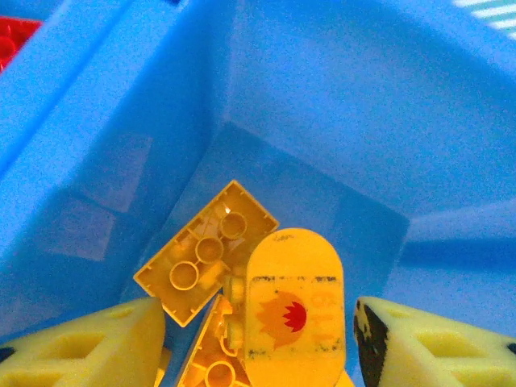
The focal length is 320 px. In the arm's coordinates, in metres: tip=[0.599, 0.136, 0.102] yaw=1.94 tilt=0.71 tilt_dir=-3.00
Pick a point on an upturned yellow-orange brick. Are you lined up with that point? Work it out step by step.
Upturned yellow-orange brick: pixel (205, 250)
Spot straight below the gripper: (249, 306)
Error right in the image ≈ -0.014 m
Error up in the image ≈ 0.022 m
Image right, in the arm's axes = (cos(yaw), sin(yaw)) = (cos(1.94), sin(1.94)) = (-0.361, 0.933)
Image up, in the arm's axes = (-sin(yaw), cos(yaw)) = (-0.933, -0.361)
Move = error right × image right + error up × image up = -0.014 × (-0.361, 0.933) + 0.022 × (-0.933, -0.361) = (-0.015, -0.021) m
Target = tip + move = (0.599, 0.136) + (-0.015, -0.021) = (0.584, 0.115) m
Distance to move = √((-0.015)² + (-0.021)²) = 0.026 m
Lined up (within 0.02 m)? 0.026 ≥ 0.02, so no
